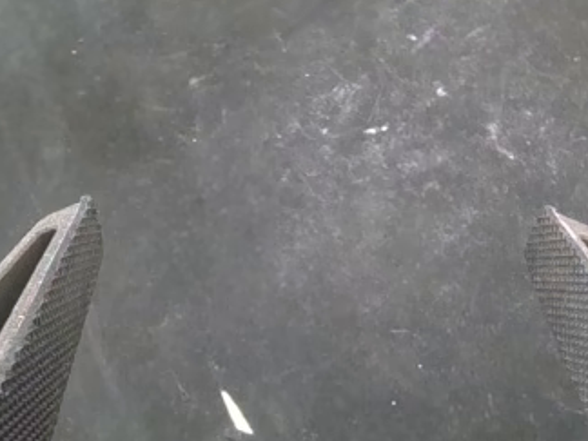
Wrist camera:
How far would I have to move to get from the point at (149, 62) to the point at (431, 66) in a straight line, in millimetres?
About 158 mm.

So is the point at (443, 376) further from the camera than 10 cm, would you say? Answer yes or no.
Yes.

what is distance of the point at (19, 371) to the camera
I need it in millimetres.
About 96 mm.

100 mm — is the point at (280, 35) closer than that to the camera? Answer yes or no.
No.

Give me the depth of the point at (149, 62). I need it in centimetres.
About 34.4 cm.

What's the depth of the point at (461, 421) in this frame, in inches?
About 9.2 in.

